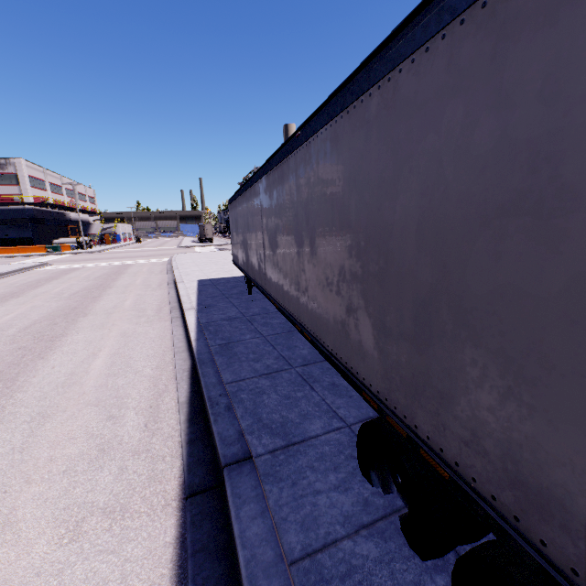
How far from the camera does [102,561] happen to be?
2543mm

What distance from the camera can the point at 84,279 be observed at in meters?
18.2

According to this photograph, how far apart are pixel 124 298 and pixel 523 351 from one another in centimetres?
1410

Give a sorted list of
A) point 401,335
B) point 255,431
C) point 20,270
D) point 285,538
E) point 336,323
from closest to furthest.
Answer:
point 401,335 → point 285,538 → point 336,323 → point 255,431 → point 20,270

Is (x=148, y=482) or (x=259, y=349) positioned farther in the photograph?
(x=259, y=349)

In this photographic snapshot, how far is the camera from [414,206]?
6.25 ft

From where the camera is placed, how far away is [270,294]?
6.48 metres

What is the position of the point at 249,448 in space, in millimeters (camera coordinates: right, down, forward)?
(-507, 1809, 3416)

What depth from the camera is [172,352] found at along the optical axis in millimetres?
6871

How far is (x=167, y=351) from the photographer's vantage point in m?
6.93

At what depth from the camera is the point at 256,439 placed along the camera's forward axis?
355cm

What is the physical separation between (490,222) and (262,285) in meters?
6.15

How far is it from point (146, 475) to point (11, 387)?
419 cm

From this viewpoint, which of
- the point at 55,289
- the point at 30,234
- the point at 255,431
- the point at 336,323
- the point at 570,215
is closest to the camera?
the point at 570,215

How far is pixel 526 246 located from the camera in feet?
4.18

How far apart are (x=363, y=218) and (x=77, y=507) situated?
409 cm

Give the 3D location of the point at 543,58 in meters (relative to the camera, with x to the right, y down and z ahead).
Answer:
(0.98, -0.92, 1.14)

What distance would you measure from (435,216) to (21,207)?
67.6 m

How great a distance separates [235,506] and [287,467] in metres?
0.65

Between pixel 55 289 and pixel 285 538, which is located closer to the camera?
pixel 285 538

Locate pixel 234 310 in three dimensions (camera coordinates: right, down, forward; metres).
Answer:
(-1.81, 0.56, 9.12)

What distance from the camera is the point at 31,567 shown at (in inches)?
99.3

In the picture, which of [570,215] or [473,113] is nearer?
[570,215]
